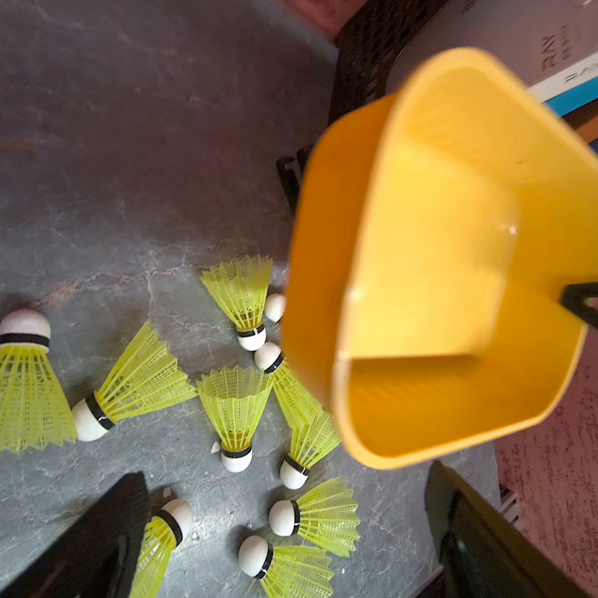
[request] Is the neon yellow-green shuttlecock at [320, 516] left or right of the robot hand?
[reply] right
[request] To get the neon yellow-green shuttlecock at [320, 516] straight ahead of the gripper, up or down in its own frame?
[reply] down
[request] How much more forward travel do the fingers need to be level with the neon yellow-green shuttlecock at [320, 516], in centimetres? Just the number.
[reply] 13.4
